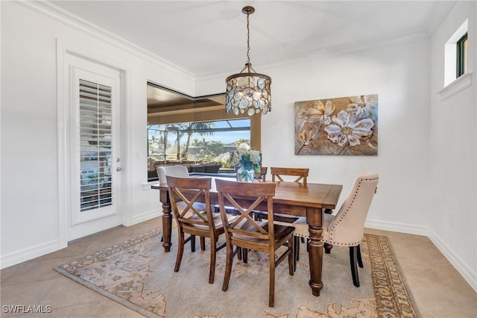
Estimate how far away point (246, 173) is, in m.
2.52
